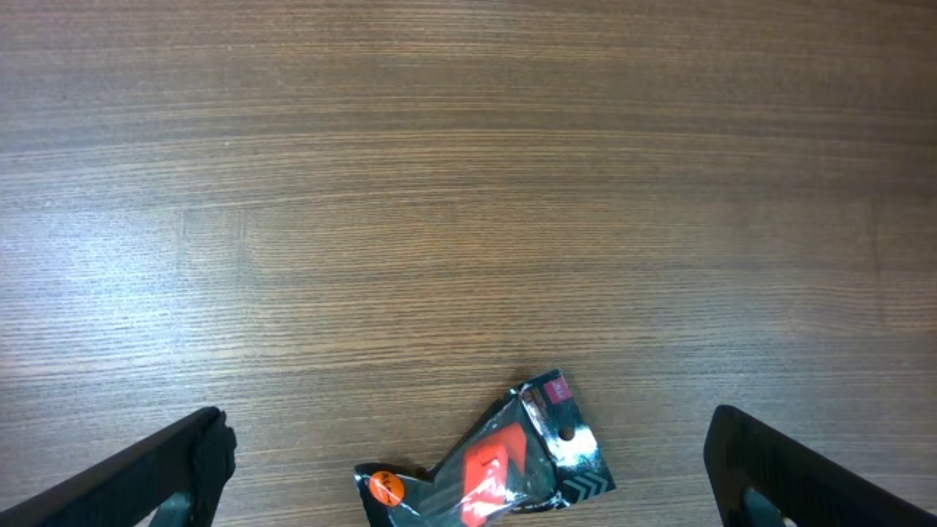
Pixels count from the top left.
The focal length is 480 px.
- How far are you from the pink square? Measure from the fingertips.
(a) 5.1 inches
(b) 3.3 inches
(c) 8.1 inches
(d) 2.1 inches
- c
